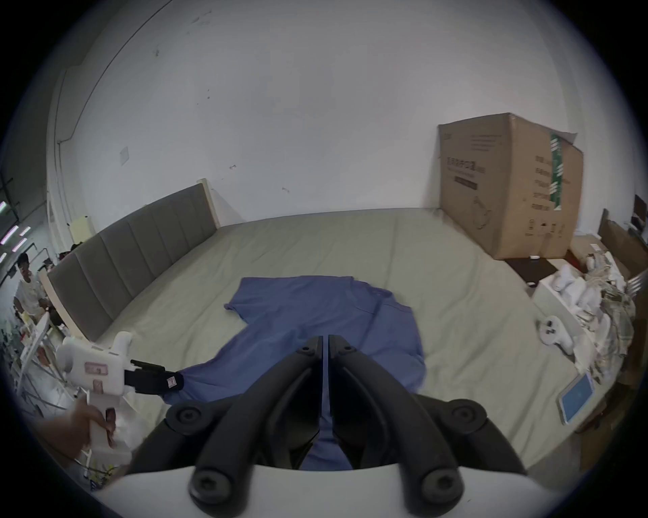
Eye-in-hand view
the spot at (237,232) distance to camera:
108 centimeters.
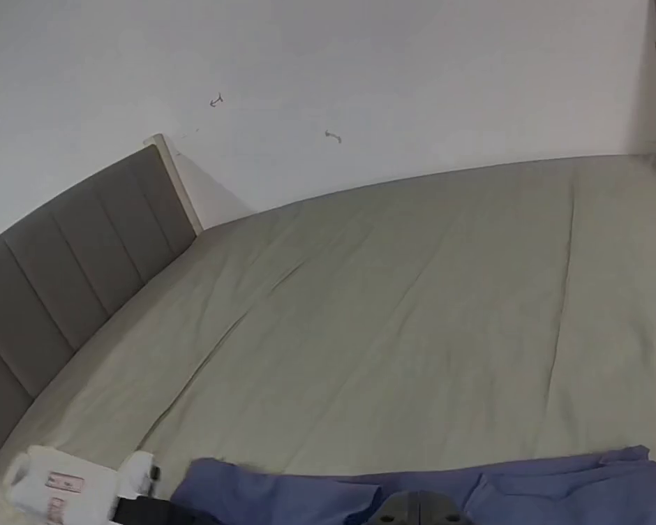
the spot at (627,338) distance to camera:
33 centimeters.
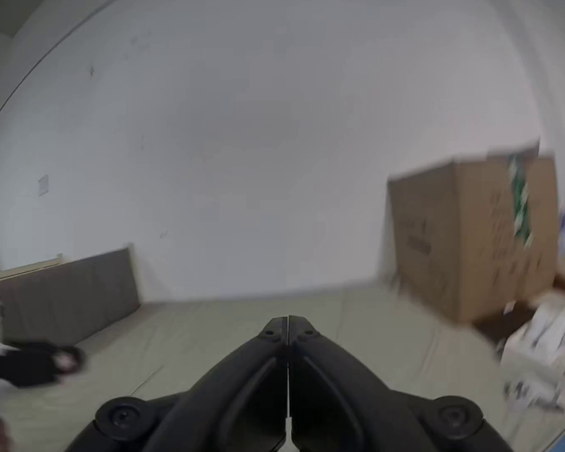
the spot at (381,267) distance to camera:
118 centimeters.
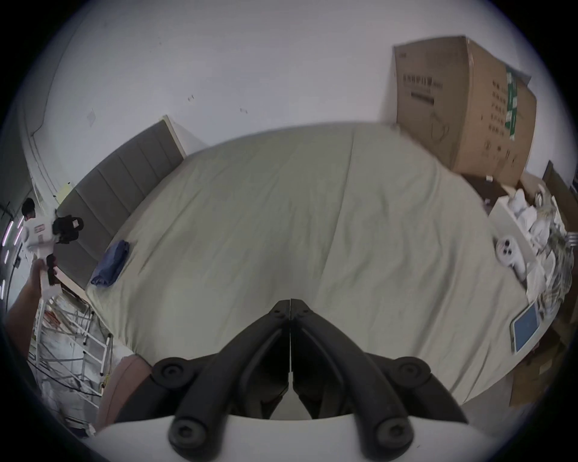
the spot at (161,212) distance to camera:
56 centimeters.
